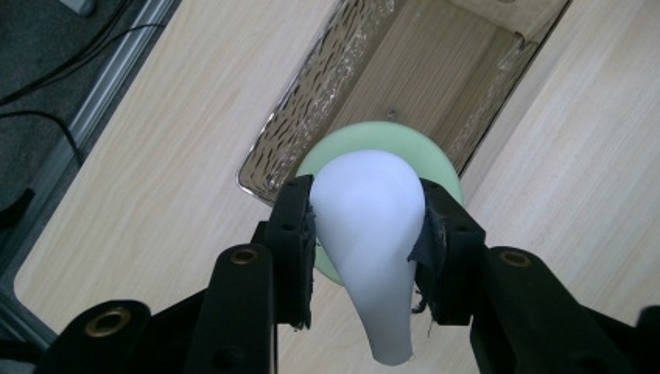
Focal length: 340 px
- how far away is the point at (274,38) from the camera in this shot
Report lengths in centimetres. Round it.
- Estimated at 36 centimetres.
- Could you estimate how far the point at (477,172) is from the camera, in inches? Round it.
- Somewhere near 13 inches.
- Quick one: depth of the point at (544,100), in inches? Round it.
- Roughly 13 inches from the viewpoint.
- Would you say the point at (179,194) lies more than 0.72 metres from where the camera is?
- no
